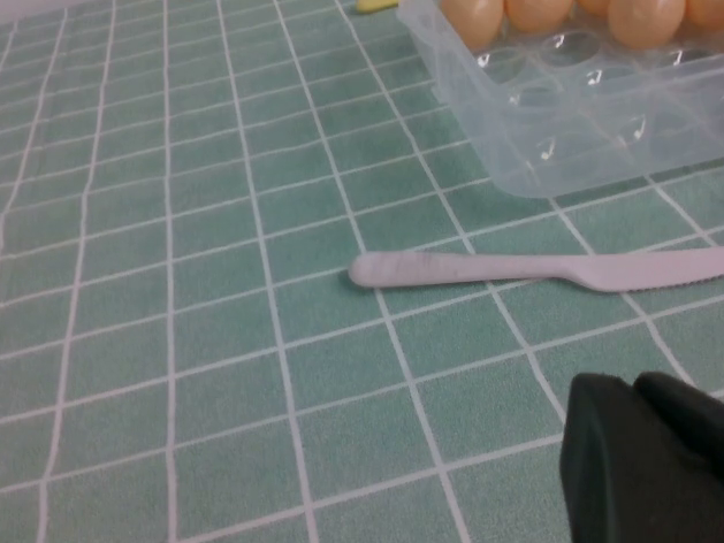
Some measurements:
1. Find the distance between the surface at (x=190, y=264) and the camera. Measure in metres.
0.371 m
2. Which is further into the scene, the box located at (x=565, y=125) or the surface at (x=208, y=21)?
the surface at (x=208, y=21)
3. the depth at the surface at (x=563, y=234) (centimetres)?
33.5 cm
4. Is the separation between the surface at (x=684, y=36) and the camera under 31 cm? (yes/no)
no
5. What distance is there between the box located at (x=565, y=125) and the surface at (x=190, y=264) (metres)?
0.200 m
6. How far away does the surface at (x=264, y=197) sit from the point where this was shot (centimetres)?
40.6 cm
